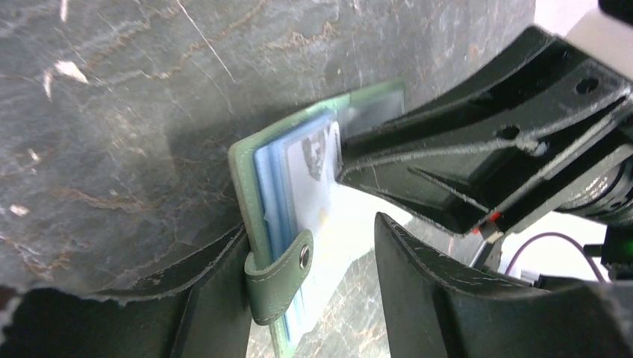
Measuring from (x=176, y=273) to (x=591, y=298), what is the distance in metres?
0.081

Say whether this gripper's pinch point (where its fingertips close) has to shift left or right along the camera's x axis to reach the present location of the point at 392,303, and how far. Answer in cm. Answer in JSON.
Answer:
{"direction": "right", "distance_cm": 2.7}

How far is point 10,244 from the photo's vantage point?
0.295 ft

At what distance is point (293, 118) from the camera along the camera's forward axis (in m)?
0.142

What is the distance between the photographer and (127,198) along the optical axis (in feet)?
0.361

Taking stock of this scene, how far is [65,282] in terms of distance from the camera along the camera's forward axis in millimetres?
101

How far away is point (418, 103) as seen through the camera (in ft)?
0.825

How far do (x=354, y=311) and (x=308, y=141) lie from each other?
14.8 cm

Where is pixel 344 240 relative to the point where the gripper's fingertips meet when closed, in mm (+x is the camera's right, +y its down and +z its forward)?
(15, 16, 33)

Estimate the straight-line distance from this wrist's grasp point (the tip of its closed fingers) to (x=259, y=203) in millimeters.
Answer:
40

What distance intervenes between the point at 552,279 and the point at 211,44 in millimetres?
464

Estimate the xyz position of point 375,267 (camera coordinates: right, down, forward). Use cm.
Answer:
(4.0, 6.6, 24.4)

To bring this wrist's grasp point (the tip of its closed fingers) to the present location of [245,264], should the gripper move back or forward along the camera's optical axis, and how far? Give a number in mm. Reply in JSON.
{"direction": "back", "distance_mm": 34}

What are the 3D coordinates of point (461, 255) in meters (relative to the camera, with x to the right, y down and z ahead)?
(0.173, 0.093, 0.398)

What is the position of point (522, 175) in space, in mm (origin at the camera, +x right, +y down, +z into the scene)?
(96, -2, 153)

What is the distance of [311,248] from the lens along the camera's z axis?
0.141 meters

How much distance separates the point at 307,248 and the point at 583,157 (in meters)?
0.132

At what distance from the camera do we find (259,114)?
0.474 feet

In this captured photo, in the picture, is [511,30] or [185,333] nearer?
[185,333]

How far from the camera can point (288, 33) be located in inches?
5.87

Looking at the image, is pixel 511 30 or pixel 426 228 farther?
pixel 511 30

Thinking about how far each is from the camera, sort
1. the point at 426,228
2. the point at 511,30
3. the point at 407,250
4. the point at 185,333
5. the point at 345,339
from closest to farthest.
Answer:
the point at 185,333 → the point at 407,250 → the point at 345,339 → the point at 426,228 → the point at 511,30

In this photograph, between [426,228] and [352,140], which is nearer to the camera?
[352,140]

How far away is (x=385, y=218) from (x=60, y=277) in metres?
0.114

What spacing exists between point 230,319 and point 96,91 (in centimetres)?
8.1

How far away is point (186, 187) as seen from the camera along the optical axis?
0.125m

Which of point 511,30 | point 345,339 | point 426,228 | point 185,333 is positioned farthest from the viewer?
point 511,30
